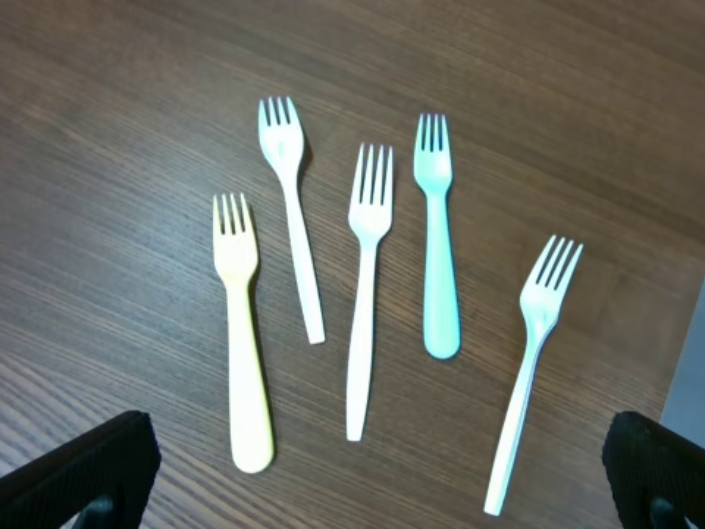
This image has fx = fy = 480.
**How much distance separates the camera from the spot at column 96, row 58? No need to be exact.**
Estimated at 33 centimetres.

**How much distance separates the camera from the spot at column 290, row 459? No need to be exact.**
Estimated at 27 centimetres.

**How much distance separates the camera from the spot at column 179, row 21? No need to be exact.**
Estimated at 34 centimetres.

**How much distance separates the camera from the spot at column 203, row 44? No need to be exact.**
Estimated at 34 centimetres.

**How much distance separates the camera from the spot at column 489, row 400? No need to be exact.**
Estimated at 28 centimetres.

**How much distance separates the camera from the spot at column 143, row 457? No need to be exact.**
Estimated at 9 centimetres.

